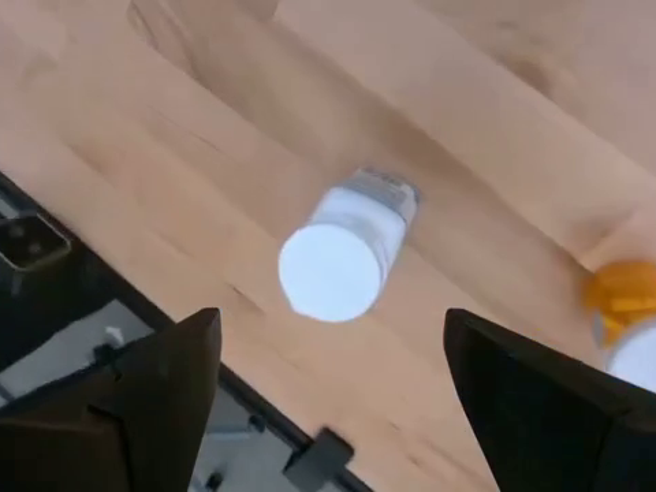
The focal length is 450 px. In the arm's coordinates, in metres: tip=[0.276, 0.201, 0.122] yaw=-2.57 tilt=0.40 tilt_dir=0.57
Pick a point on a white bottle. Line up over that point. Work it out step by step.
White bottle: pixel (340, 252)
Going straight down, the gripper lands at: (381, 256)
Error right in the image ≈ -0.012 m
Error up in the image ≈ 0.001 m
Image right, in the arm's axes = (cos(yaw), sin(yaw)) = (cos(-2.57), sin(-2.57)) = (-0.841, -0.541)
Image up, in the arm's axes = (-sin(yaw), cos(yaw)) = (0.541, -0.841)
Move = error right × image right + error up × image up = -0.012 × (-0.841, -0.541) + 0.001 × (0.541, -0.841) = (0.011, 0.006) m
Target = tip + move = (0.276, 0.201) + (0.011, 0.006) = (0.287, 0.207) m
Length of the move = √(0.011² + 0.006²) = 0.013 m
Lined up before moving (within 0.02 m)? 0.013 < 0.02, so yes
